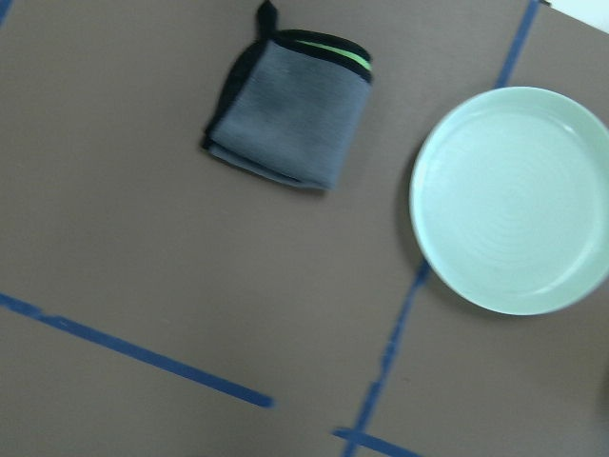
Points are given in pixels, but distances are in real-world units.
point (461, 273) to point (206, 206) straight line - 21.3cm
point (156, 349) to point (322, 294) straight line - 13.7cm
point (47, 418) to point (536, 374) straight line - 39.2cm
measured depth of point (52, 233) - 34.3cm
